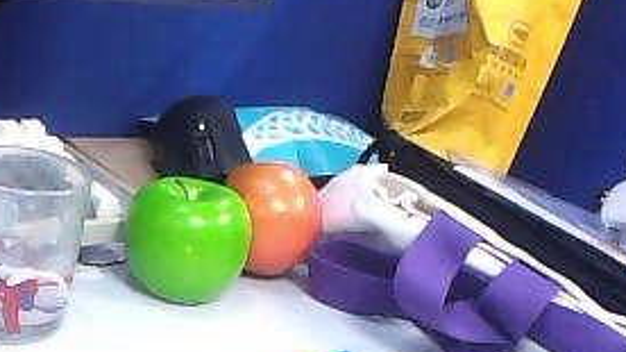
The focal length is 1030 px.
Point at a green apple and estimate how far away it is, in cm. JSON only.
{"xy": [189, 230], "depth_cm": 62.2}
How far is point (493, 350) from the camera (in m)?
0.634
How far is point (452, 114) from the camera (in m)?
0.859
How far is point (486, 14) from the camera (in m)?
0.843
